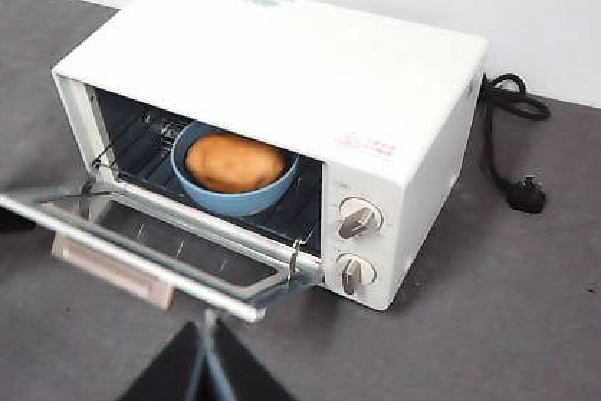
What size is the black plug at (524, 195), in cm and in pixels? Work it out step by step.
Actual size ≈ 3.9 cm
Opposite edges: (518, 181), (534, 214)
Size in the image = √((534 - 518)² + (214 - 181)²) = 37 px
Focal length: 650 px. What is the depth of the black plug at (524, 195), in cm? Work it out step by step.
Depth = focal length × actual size / size in the image = 650 × 3.9 / 37 = 68.5 cm
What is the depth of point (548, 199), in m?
0.72
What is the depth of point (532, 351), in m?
0.60
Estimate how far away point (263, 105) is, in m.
0.56
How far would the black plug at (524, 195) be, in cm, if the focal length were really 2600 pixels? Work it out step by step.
Depth = focal length × actual size / size in the image = 2600 × 3.9 / 37 = 274.1 cm
